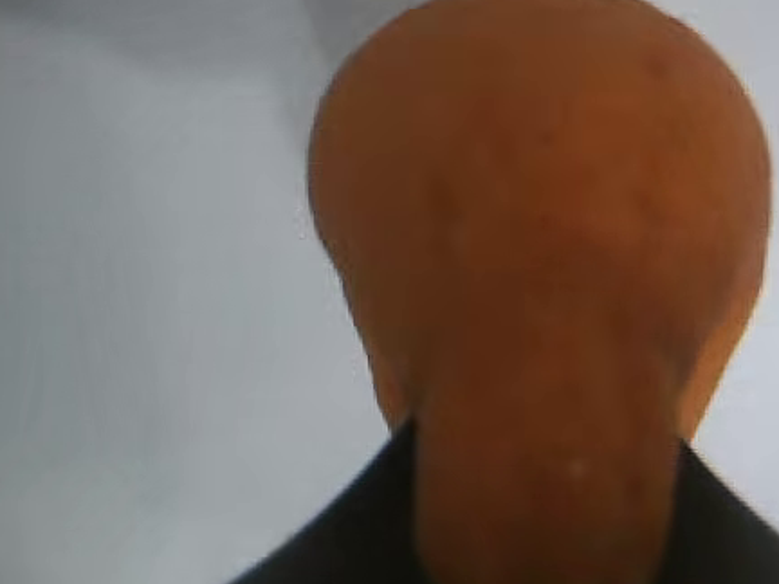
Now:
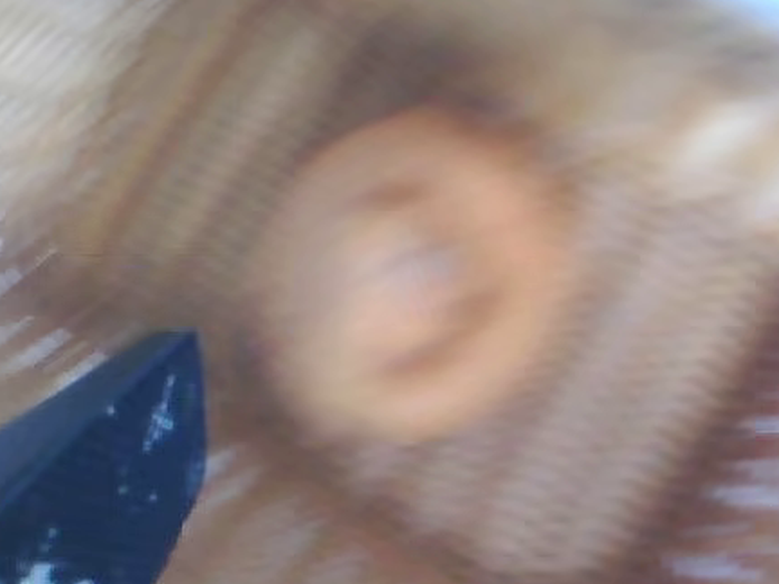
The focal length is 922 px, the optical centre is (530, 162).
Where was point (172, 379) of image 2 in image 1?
on the gripper
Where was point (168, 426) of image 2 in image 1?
on the gripper
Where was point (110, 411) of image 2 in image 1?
on the gripper
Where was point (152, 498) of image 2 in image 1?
on the gripper
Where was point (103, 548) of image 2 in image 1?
on the gripper
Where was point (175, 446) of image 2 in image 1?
on the gripper
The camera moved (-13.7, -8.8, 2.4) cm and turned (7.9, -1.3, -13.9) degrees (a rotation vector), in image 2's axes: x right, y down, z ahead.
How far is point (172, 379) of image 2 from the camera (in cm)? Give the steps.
Same point in image 1: it moves with the camera, so can't triangulate
Estimated depth ≈ 10.9 cm
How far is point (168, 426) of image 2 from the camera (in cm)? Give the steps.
Same point in image 1: it moves with the camera, so can't triangulate
Estimated depth ≈ 10.9 cm
